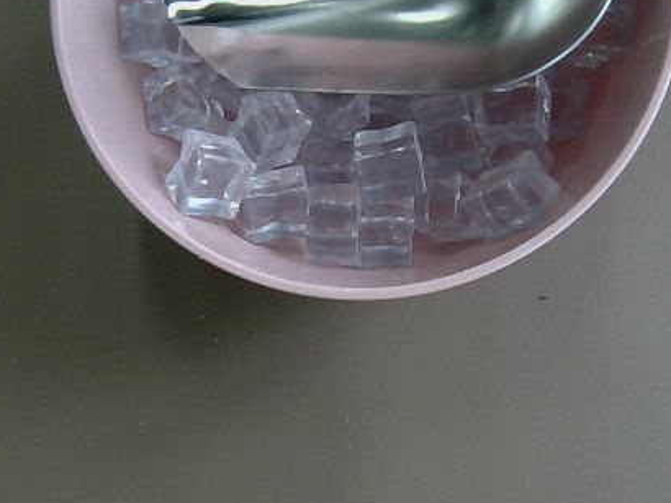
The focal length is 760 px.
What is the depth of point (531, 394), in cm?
32.4
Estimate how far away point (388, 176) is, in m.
0.28
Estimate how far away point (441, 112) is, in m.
0.27
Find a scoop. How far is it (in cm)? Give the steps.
Location: (300, 7)
Opposite edges: (169, 9), (604, 9)
Span in the image = 604 - 169 = 435 px
True span ≈ 14.0 cm
Depth = focal length × true span / span in the image = 760 × 14.0 / 435 = 24.5 cm
